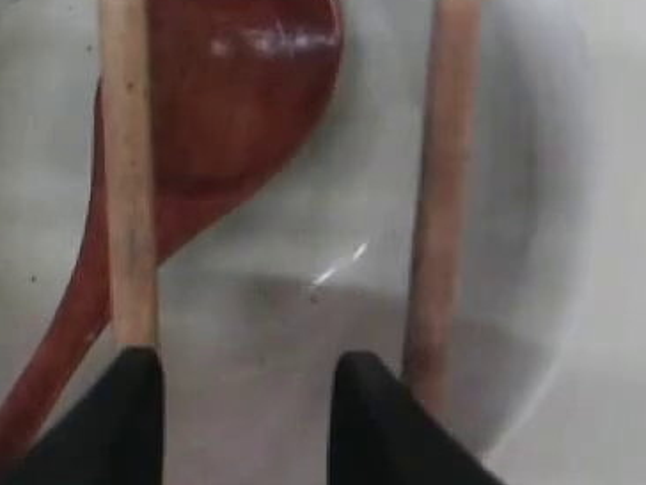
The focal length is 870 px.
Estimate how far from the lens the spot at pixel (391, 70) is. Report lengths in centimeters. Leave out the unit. 17.2
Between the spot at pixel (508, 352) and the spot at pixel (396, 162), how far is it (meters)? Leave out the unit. 0.048
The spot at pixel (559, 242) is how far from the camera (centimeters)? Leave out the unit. 14.0
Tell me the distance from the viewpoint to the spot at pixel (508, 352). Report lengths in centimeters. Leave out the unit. 14.5
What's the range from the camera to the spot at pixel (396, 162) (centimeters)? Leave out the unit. 17.6
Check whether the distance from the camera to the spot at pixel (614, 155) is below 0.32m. Yes
